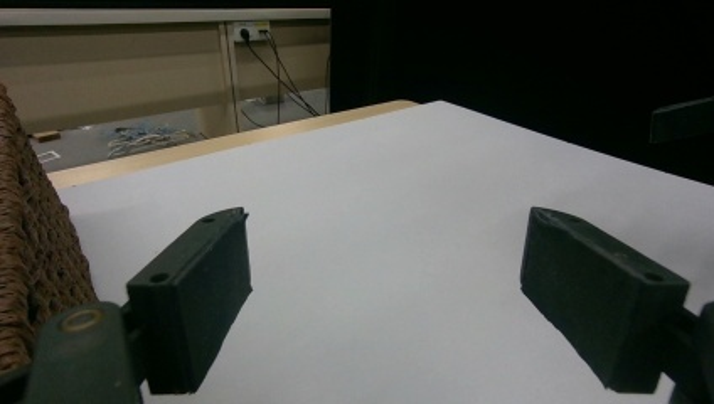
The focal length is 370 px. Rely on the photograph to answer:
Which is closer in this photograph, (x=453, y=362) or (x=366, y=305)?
(x=453, y=362)

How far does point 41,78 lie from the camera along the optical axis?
4.106ft

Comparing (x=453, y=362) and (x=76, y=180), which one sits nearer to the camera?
(x=453, y=362)

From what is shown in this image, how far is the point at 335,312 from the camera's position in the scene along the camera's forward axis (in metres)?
0.255

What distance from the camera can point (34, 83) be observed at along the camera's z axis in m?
1.247

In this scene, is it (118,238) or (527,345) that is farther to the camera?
(118,238)

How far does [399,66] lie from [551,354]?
1.356 m

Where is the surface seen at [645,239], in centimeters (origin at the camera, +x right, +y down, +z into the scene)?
(27.7, 3.6, 34.8)

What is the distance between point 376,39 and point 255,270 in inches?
53.02

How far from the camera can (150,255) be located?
0.293 meters

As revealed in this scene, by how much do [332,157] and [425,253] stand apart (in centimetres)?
20.7

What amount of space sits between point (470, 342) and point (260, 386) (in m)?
0.134

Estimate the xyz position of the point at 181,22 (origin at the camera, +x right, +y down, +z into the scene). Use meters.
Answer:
(-0.689, -0.703, 1.418)

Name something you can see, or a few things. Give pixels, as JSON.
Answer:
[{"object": "woven basket wall", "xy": [34, 244]}]

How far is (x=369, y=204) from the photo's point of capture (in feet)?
1.240

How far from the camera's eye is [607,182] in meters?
0.446

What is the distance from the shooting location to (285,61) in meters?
1.745

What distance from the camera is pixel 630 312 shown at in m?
0.066
